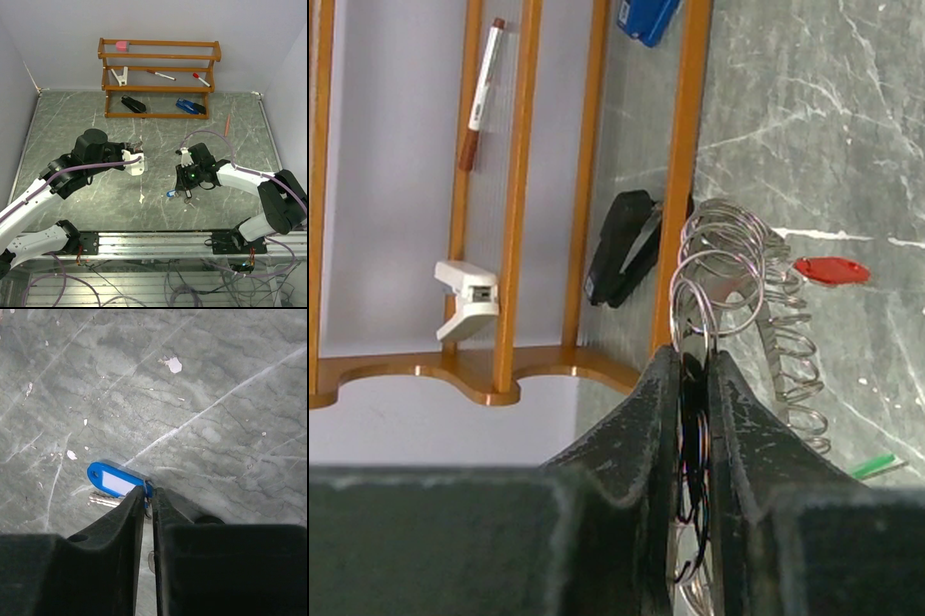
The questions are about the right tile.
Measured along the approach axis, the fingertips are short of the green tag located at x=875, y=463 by 3.8 in.
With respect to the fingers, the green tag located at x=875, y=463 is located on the right.
